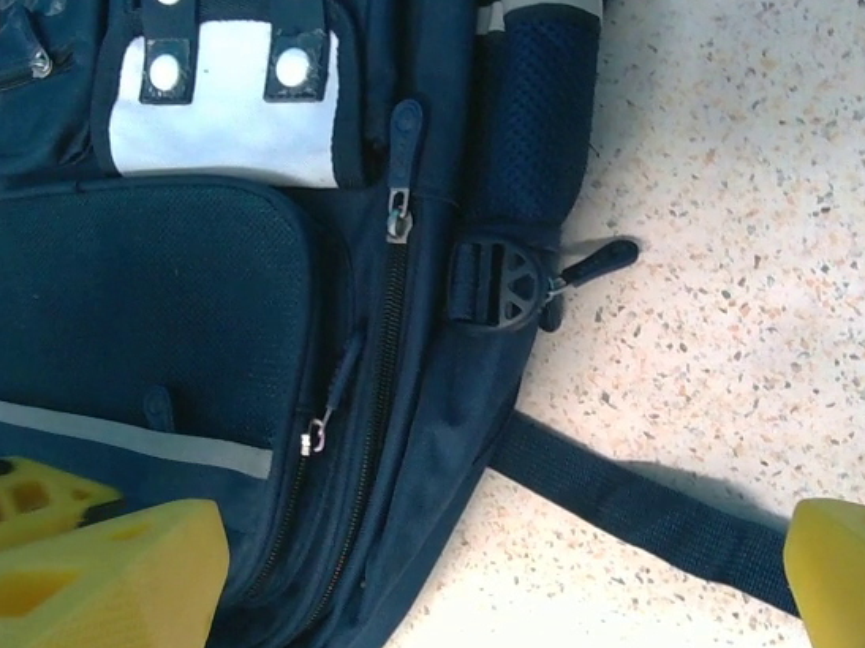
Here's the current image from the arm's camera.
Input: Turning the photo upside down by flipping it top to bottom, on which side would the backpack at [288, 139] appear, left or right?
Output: Left
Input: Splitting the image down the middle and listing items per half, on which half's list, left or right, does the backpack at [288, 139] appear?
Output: Left
